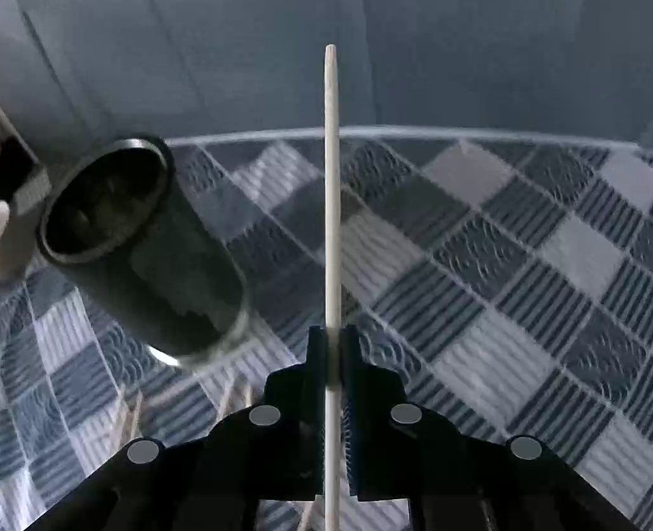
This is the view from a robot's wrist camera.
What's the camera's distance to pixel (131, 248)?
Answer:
8 inches.
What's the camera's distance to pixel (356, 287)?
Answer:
13 inches.
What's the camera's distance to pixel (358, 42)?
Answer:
13 inches.
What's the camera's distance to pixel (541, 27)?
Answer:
11 inches.
